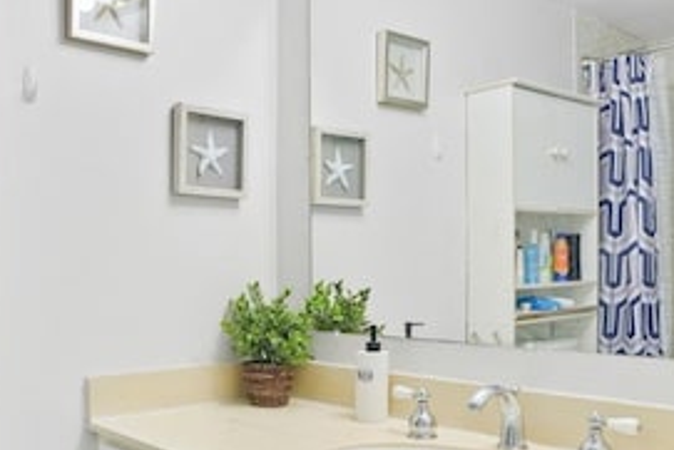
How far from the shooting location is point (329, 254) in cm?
203

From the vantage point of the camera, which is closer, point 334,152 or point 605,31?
point 605,31

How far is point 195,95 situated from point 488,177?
0.77 m

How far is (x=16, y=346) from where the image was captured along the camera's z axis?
62.4 inches

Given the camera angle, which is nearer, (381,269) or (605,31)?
(605,31)

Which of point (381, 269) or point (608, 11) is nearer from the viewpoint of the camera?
point (608, 11)

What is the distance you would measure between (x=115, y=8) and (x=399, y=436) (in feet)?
3.87

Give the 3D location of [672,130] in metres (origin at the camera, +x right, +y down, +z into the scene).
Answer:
(0.58, -0.16, 1.49)

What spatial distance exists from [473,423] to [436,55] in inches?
32.3

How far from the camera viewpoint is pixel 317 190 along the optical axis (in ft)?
6.71

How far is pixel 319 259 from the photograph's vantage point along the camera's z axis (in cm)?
204

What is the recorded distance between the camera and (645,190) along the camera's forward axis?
151 centimetres

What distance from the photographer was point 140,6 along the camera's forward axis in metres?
1.84

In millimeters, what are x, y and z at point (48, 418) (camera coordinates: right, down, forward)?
(-650, 438, 1629)

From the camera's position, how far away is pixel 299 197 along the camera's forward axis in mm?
2103

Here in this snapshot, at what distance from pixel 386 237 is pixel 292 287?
12.9 inches

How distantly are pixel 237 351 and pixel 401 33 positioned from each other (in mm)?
898

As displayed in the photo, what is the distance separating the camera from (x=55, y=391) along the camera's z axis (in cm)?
165

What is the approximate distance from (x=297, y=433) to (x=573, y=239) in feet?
2.26

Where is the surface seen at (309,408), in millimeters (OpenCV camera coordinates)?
(-75, 467, 1925)

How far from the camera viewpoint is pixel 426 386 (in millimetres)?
1771
